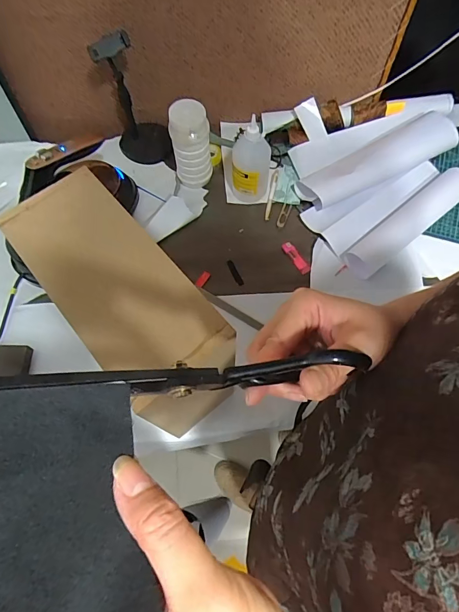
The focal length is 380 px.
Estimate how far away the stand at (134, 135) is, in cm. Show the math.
Edges: (109, 33), (153, 164)
Real span: about 29.2 cm
Span in pixels = sqrt((153 - 109)^2 + (164 - 33)^2) = 138 px
Depth = focal length * real span / span in pixels = 380 * 29.2 / 138 = 80.4 cm
